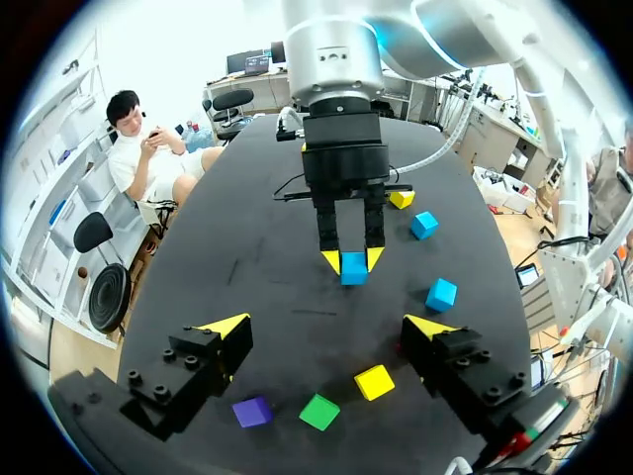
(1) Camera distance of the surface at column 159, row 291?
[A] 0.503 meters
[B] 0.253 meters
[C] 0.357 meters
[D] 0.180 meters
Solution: [B] 0.253 meters
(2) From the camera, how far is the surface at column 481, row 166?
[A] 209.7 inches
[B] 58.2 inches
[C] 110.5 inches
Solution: [B] 58.2 inches
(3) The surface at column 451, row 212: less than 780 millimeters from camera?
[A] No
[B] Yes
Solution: [B] Yes
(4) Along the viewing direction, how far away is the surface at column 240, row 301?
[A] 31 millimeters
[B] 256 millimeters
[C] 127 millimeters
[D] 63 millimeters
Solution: [B] 256 millimeters
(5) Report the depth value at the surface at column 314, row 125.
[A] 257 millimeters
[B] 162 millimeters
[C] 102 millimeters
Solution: [B] 162 millimeters
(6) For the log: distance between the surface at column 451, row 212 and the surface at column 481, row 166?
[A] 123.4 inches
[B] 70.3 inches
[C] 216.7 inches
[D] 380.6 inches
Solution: [B] 70.3 inches
